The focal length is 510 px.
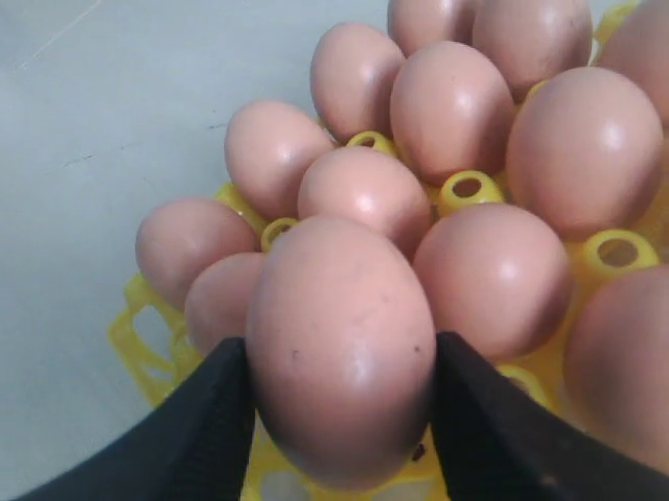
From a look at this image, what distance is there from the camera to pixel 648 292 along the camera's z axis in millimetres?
103

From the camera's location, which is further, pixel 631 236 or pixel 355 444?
pixel 631 236

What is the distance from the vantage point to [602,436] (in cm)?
10.8

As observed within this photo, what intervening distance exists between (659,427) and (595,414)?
0.01m

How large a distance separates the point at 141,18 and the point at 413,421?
0.52 m

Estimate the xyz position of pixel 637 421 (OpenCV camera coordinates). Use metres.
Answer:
(0.059, 0.037, 0.101)

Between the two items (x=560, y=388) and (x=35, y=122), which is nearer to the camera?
(x=560, y=388)

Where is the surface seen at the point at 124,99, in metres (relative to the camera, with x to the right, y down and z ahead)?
(-0.167, -0.105, 0.416)

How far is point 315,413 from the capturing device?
0.308 feet

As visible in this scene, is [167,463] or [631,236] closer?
[167,463]

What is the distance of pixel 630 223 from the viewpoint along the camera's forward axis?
5.64 inches

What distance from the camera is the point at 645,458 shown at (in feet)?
0.34

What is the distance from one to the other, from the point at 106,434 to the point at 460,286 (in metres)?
0.18

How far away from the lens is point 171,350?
181 mm

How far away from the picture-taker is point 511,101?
0.18 metres

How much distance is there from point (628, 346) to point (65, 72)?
0.54m

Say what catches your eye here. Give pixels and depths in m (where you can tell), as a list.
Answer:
- yellow tray [141,331]
- brown egg [341,350]: 0.094 m

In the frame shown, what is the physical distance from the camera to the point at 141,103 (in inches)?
15.78
